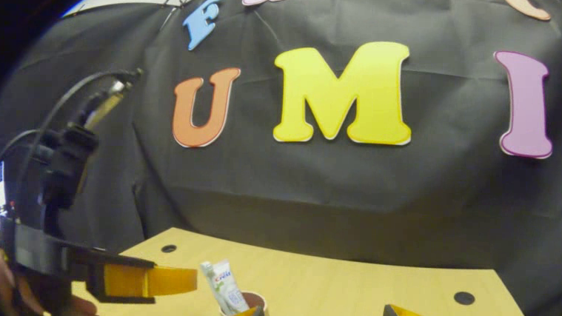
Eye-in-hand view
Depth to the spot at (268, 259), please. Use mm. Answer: 568
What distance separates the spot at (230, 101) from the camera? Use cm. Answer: 73.7
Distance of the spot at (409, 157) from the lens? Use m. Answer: 0.485
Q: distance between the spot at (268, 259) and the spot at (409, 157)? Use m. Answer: 0.459
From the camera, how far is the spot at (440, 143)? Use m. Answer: 0.446
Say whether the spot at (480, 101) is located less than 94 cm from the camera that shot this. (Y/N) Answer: Y
